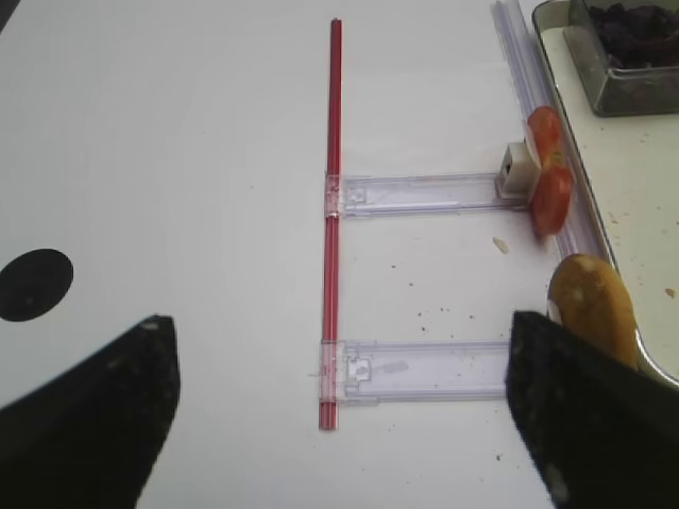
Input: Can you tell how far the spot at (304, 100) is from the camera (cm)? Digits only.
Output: 47.0
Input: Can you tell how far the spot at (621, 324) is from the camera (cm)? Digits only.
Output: 24.1
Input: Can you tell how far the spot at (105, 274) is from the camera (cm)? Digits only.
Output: 39.2
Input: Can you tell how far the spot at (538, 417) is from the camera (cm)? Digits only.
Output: 10.7
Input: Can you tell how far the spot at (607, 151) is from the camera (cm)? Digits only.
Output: 41.0
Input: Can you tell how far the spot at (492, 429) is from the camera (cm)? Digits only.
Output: 31.3
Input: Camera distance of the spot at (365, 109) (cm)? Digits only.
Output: 45.7
